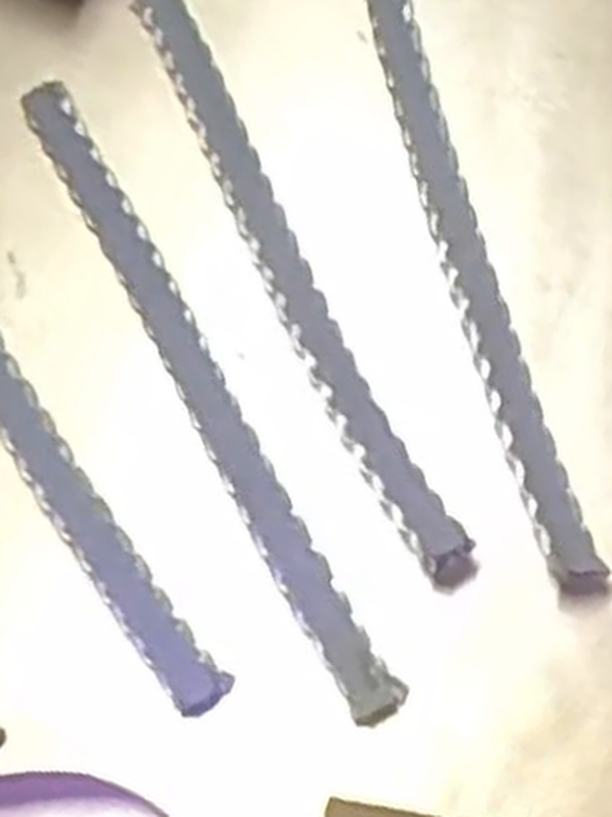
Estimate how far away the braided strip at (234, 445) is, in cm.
33.7
